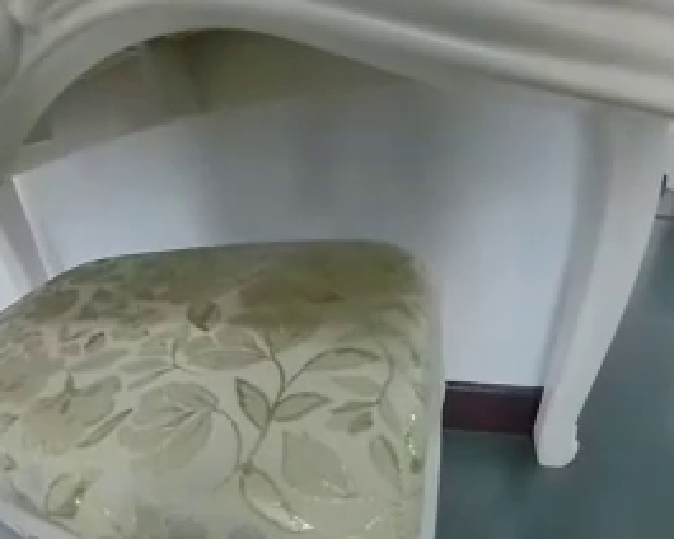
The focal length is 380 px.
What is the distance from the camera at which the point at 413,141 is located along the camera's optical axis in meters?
0.494

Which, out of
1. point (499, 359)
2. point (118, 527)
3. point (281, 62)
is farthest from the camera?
point (499, 359)

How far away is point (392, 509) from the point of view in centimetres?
8.5

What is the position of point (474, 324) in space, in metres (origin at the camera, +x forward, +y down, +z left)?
(0.581, 0.076, -0.210)

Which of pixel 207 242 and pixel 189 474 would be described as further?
pixel 207 242

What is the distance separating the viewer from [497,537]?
0.460 meters

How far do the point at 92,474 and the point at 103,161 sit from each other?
61.9cm

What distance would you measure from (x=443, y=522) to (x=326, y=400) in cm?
53.8

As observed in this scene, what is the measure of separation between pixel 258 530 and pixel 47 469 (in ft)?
0.227

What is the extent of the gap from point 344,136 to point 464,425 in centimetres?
51.6

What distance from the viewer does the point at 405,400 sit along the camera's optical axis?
0.110m

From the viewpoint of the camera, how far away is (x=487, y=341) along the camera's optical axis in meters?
0.587

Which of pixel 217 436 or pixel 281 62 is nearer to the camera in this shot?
pixel 217 436

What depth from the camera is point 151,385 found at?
10.7 centimetres

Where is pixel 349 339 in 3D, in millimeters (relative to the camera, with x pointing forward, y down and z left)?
(126, 23, -4)

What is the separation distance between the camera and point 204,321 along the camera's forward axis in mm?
130

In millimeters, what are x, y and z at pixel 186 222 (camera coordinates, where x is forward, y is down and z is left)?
(591, -82, 233)

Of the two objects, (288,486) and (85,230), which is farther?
(85,230)

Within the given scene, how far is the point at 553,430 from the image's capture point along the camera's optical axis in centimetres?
52.0

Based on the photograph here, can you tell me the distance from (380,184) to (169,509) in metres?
0.487

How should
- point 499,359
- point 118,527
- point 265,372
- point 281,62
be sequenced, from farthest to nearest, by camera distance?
point 499,359 > point 281,62 > point 265,372 > point 118,527

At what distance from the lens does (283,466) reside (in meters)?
0.089

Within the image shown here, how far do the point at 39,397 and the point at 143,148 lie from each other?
535 mm
